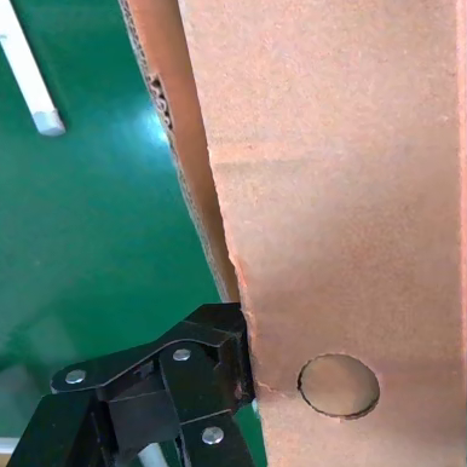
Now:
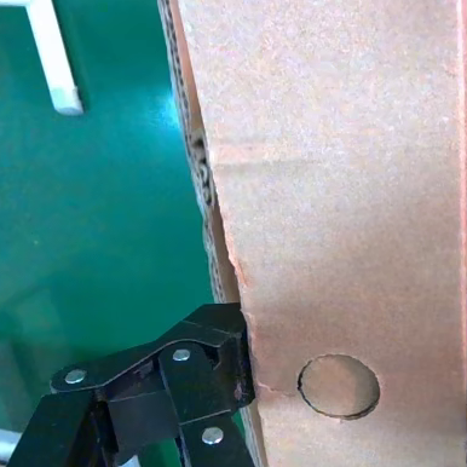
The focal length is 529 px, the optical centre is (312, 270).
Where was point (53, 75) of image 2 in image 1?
[33, 100]
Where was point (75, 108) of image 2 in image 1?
[58, 128]
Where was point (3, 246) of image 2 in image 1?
[6, 270]
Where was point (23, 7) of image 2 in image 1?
out of view
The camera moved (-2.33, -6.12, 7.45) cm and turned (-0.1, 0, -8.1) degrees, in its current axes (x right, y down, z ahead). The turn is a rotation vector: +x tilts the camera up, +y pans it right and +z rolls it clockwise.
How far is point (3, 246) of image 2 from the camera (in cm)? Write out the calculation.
Match in image 1: (6, 270)
Lens distortion: small
Corrected for the turn = (6, 270) rotated by (0.1, 0, 8.1) degrees = (9, 226)
Shift in y = 226 - 246 = -20 px
Pixels from centre = 226 - 270 = -44 px
Depth = (focal length * move down - pixels from centre * move ahead) / shift = (529 * (-6.12) - (-44) * 7.45) / (-20) = (-3237.48 - (-327.8)) / (-20) = -2909.68 / (-20) = 145.5 cm
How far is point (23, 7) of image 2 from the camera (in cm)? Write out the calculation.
Match in image 1: out of view, so can't triangulate
Depth by eye: about 109.2 cm
